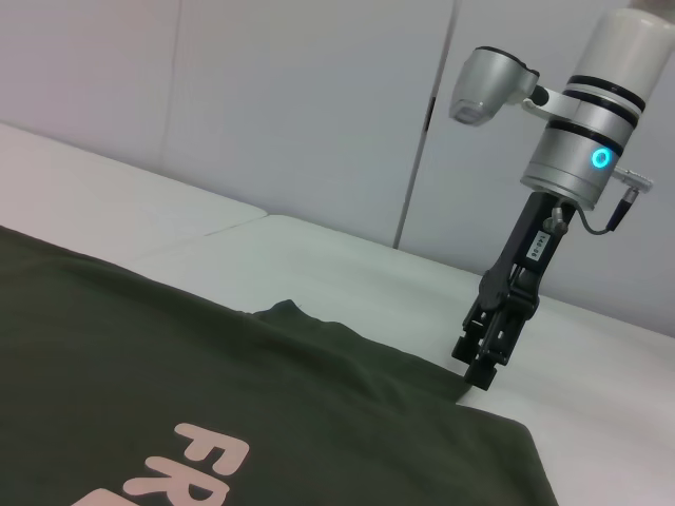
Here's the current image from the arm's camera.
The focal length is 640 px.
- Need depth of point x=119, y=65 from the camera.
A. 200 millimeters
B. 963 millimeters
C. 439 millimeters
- B. 963 millimeters
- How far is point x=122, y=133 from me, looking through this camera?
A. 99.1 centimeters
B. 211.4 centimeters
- A. 99.1 centimeters
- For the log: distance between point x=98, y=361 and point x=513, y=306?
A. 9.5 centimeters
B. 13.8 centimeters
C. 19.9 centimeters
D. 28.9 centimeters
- D. 28.9 centimeters
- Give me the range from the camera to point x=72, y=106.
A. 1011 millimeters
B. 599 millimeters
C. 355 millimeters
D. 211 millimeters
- A. 1011 millimeters
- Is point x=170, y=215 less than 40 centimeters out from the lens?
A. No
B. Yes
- A. No
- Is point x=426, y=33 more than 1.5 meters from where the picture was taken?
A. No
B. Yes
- A. No
